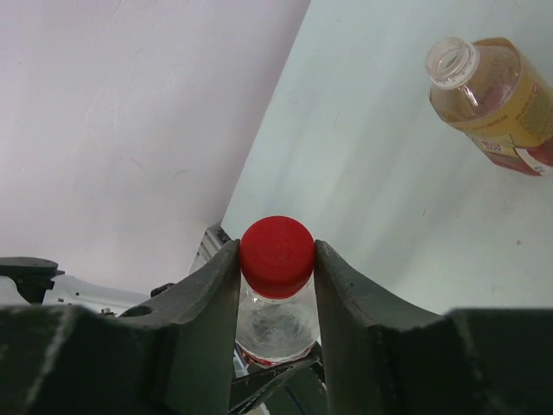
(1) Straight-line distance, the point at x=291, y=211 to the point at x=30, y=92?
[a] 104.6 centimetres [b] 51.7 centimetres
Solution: [b] 51.7 centimetres
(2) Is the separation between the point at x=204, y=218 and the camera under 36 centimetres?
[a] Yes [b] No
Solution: [b] No
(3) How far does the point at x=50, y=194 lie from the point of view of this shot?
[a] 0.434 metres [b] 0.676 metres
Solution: [b] 0.676 metres
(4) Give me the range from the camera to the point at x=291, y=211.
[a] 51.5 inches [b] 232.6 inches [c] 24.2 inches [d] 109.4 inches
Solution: [c] 24.2 inches
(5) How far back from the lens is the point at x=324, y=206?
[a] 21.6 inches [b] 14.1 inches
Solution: [a] 21.6 inches
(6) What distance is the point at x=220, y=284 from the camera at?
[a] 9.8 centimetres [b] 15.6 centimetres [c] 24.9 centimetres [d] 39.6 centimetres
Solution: [a] 9.8 centimetres
